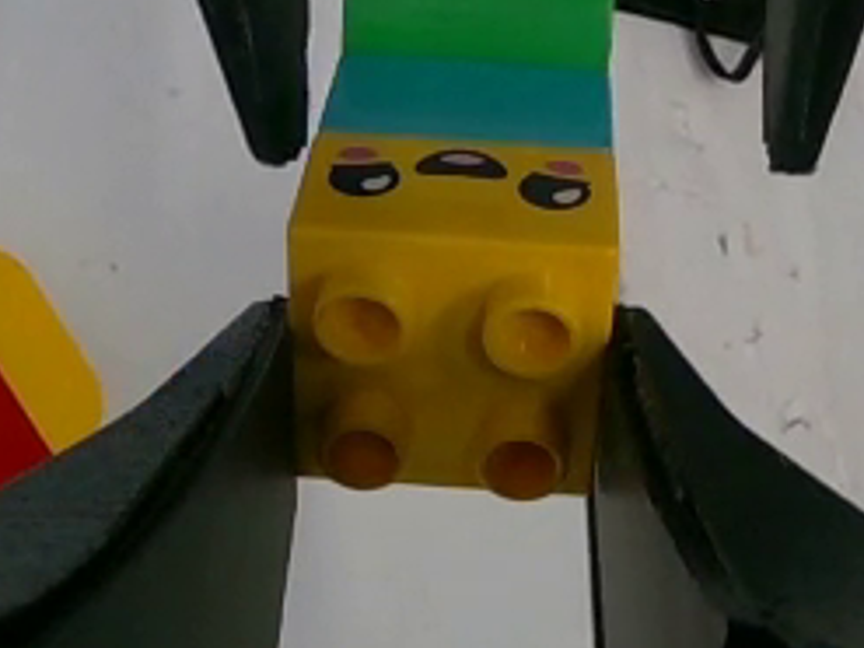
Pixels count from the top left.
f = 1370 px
**Could you tell me the width of the yellow lego at pixel (449, 264)?**
~30 mm

**Estimate the distance from the camera to the yellow lego at pixel (449, 264).**
~128 mm

